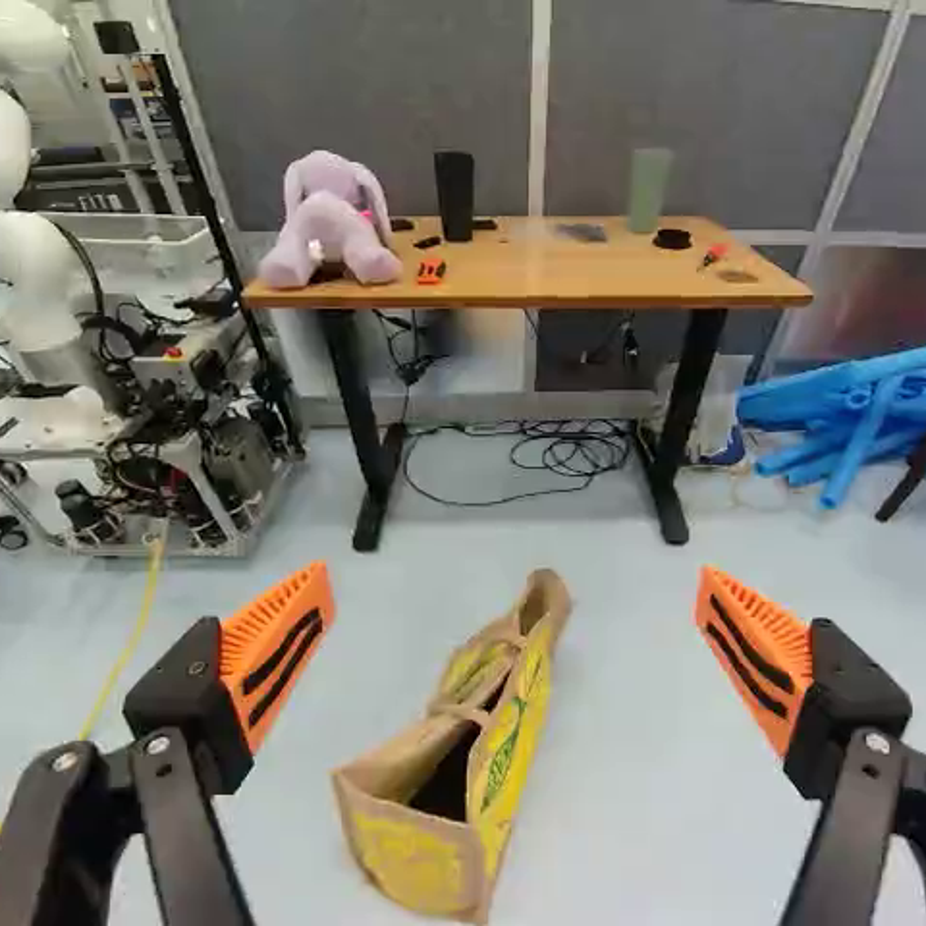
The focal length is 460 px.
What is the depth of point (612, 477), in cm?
151.8
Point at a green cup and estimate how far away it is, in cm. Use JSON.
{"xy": [651, 188], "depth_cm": 113.6}
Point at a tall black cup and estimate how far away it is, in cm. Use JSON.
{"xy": [454, 193], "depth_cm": 99.4}
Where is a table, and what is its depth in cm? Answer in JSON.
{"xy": [554, 284], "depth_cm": 86.7}
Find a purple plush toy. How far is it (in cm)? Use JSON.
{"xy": [326, 217], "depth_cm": 79.6}
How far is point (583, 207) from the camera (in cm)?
130.3
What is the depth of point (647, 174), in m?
1.12
